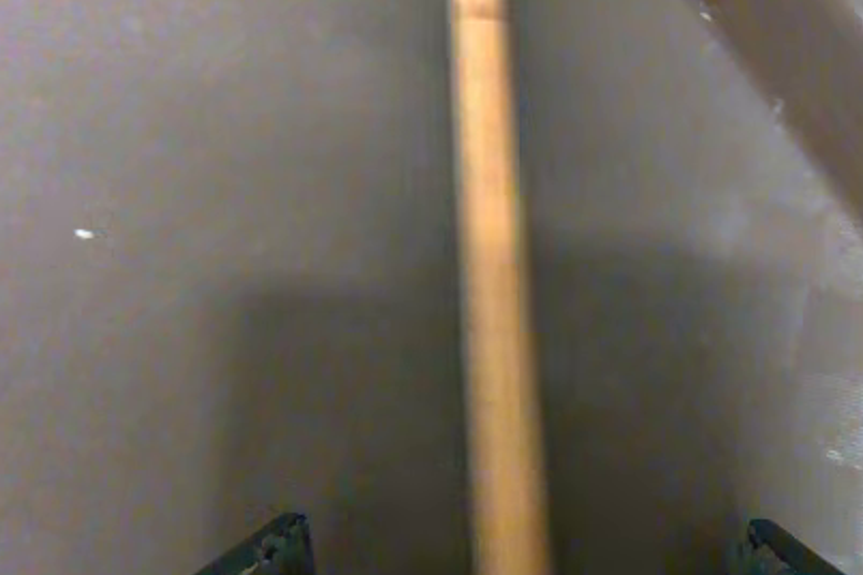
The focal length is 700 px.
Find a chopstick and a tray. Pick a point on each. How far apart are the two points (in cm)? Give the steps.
Chopstick: pixel (486, 243), depth ≈ 11.0 cm
Tray: pixel (89, 177), depth ≈ 11.8 cm
Gap in the image plane ≈ 7.0 cm
Depth gap = 11.8 - 11.0 = 0.8 cm
Straight-line distance = √(gap in the image plane² + depth gap²) = √(7.0² + 0.8²) = 7.0 cm
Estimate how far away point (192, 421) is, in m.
0.109
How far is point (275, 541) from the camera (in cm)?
8.4
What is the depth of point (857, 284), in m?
0.106
